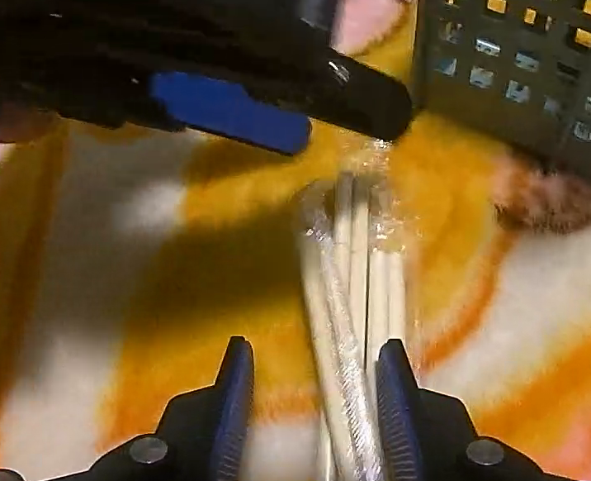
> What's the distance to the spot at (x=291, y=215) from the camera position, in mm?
168 mm.
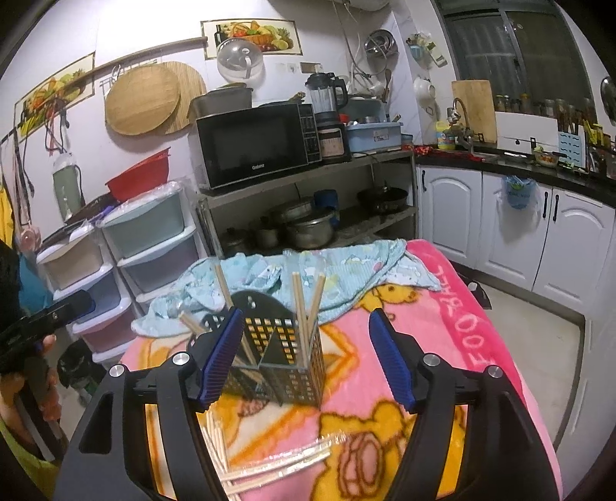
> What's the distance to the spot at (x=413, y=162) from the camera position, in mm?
1232 mm.
